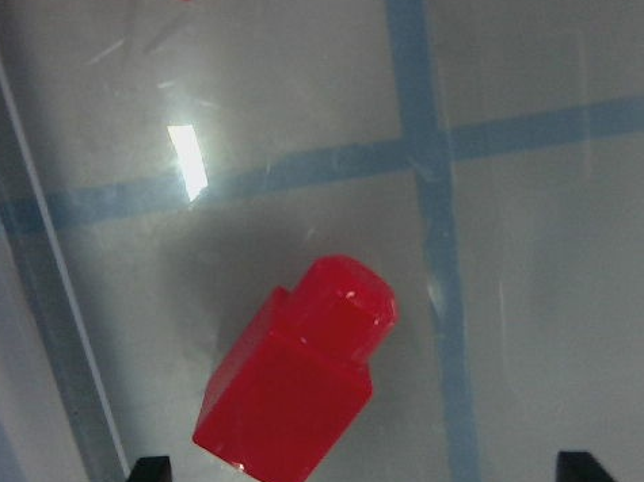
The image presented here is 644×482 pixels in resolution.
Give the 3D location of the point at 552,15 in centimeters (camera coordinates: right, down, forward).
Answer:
(6.0, -5.9, 16.4)

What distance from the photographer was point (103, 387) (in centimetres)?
19.0

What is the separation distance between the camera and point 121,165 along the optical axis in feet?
0.560

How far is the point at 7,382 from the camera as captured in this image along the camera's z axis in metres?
0.178

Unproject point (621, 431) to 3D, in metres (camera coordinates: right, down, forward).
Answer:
(0.096, 0.061, 0.203)

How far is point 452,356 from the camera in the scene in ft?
0.630

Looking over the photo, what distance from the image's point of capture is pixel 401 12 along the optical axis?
0.162 metres

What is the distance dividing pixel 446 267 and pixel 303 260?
0.042 meters

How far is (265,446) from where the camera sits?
6.22 inches

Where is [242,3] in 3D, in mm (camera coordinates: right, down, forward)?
(-20, -61, 160)

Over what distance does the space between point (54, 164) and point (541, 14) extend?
0.135 metres

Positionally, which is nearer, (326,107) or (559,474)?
(559,474)

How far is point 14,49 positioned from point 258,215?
0.076 metres

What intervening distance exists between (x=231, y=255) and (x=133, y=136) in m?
0.042

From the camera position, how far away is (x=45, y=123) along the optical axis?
0.547ft

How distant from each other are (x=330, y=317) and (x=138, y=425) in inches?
3.09

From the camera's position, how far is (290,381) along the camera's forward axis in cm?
15.5

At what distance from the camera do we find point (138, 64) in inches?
6.42

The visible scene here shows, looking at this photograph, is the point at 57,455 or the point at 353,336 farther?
the point at 57,455

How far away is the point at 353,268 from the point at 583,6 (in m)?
0.091

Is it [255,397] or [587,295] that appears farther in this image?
[587,295]
